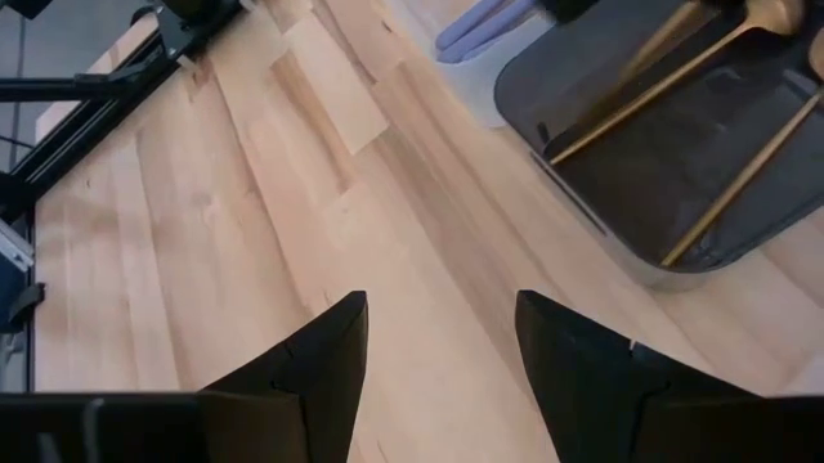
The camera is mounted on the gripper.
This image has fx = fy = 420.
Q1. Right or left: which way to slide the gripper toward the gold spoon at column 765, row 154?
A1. right

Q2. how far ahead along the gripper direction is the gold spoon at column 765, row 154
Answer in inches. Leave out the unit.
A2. 5.3

